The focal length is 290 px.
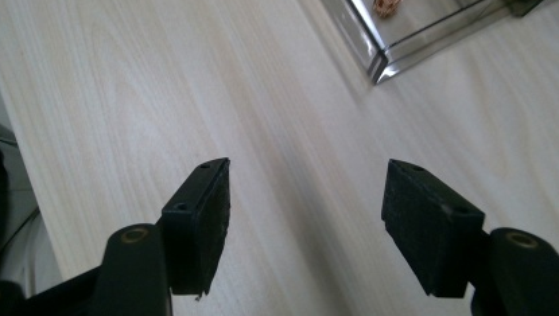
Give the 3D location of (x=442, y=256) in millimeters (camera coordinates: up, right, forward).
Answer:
(-23, 39, 69)

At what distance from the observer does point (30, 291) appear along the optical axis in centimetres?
24.3

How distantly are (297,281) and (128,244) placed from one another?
10.8cm

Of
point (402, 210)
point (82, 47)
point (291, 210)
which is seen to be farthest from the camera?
point (82, 47)

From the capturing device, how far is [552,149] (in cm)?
15.3

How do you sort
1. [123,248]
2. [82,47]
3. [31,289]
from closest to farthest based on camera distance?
[123,248] < [82,47] < [31,289]

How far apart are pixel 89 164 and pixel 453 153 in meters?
0.20

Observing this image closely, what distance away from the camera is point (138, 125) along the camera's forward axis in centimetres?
16.8

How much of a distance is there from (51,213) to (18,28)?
0.388 feet

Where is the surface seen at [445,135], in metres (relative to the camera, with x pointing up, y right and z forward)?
(0.012, 0.090, 0.158)

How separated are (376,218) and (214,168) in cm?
9.8

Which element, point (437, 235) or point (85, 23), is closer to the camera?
point (437, 235)

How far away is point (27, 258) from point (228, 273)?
8.41 inches

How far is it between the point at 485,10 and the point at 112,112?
22.3cm

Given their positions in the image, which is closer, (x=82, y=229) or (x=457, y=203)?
(x=457, y=203)

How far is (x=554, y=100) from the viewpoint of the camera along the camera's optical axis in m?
0.16

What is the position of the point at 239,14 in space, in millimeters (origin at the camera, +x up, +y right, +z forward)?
(86, -24, 175)

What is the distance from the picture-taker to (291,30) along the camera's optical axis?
0.17m

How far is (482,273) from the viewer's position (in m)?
0.06

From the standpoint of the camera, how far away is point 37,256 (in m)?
0.25

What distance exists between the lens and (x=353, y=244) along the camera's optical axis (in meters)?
0.15

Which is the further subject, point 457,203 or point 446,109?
point 446,109

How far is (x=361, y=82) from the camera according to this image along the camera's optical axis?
16.4 centimetres
